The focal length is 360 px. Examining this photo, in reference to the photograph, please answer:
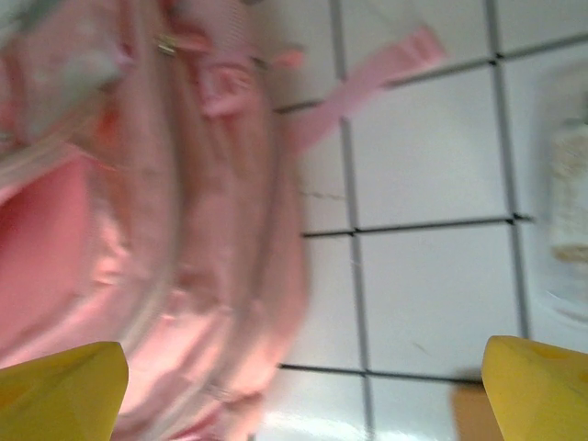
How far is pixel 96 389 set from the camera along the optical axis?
0.08 meters

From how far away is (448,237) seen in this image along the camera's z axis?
0.23 metres

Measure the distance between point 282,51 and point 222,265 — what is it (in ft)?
0.59

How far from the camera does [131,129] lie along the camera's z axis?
0.22 metres

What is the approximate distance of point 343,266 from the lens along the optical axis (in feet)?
0.87

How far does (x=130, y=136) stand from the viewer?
21.4 cm

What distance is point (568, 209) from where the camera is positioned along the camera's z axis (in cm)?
19.6

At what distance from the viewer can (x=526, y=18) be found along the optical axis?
0.22 metres

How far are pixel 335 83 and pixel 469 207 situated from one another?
130 millimetres

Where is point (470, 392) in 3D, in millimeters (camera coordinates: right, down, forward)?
(106, 101, 216)

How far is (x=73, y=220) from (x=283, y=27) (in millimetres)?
211

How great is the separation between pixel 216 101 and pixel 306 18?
0.360ft

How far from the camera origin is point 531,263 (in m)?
0.21

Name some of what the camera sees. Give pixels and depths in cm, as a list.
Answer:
- loose pink strap (367, 83): 25.8 cm
- bag (185, 231): 21.3 cm

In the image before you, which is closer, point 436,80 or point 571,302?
point 571,302

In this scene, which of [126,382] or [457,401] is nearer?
[126,382]

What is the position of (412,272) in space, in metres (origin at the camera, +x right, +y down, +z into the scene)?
(0.080, 0.032, 0.244)

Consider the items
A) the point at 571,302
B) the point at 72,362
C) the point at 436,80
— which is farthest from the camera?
the point at 436,80
